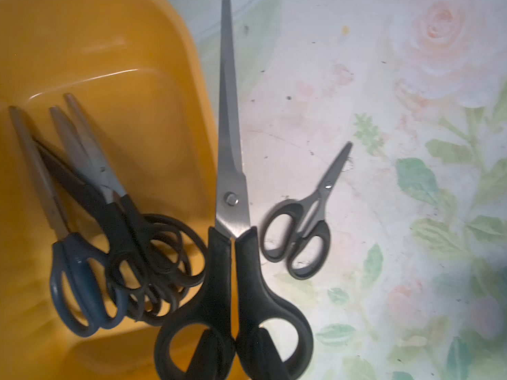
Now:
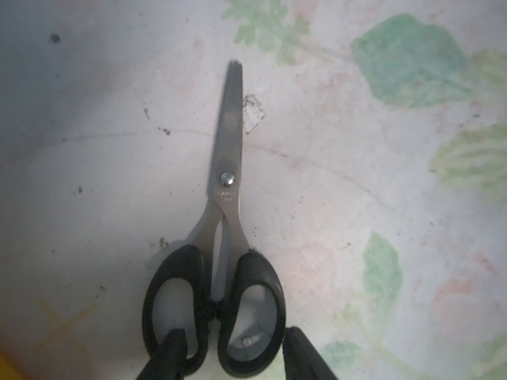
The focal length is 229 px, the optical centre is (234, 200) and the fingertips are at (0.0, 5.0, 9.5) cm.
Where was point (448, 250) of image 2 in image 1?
[405, 269]
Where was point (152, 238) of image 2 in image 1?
[283, 193]
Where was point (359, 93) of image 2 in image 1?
[392, 179]
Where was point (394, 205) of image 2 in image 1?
[389, 235]
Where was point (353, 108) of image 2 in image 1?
[388, 184]
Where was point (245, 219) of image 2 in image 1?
[327, 206]
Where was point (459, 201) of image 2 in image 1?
[417, 248]
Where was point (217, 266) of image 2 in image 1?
[307, 219]
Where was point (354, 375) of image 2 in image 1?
[341, 312]
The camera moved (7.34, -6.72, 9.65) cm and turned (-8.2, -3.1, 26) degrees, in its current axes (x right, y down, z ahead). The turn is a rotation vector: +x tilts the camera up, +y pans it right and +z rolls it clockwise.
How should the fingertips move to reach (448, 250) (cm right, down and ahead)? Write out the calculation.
In image 1: (405, 269)
Lens distortion: small
With the camera's turn undone = (405, 269) rotated by (8.2, 3.1, -26) degrees = (430, 151)
Parallax in y = 151 - 250 = -99 px
Pixels from centre = 151 - 200 = -49 px
Depth = (focal length * move down - pixels from centre * move ahead) / parallax = (229 * (-6.72) - (-49) * 9.65) / (-99) = (-1538.88 - (-472.85)) / (-99) = -1066.03 / (-99) = 10.8 cm
Right of the camera: about 10.1 cm
Down from the camera: about 2.2 cm
From the fingertips = (right, down, depth) - fingertips = (10.1, 2.2, 10.8) - (0.0, 5.0, 9.5) = (10.1, -2.8, 1.3) cm
If I closed now, would that point be between the fingertips? no
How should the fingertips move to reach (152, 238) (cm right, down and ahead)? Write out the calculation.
In image 1: (283, 193)
Lens distortion: small
With the camera's turn undone = (283, 193) rotated by (8.2, 3.1, -26) degrees = (281, 136)
Parallax in x = 281 - 152 = 129 px
Pixels from centre = 281 - 234 = 47 px
Depth = (focal length * move right - pixels from centre * move ahead) / parallax = (229 * 7.34 - 47 * 9.65) / 129 = (1680.86 - 453.55) / 129 = 1227.31 / 129 = 9.5 cm
Right of the camera = (x - centre x) * depth / focal length = (152 - 234) * 9.5 / 229 = -3.4 cm
Down from the camera = (y - centre y) * depth / focal length = (238 - 200) * 9.5 / 229 = 1.6 cm
From the fingertips = (right, down, depth) - fingertips = (-3.4, 1.6, 9.5) - (0.0, 5.0, 9.5) = (-3.4, -3.4, 0.0) cm
If I closed now, would that point be between the fingertips? no
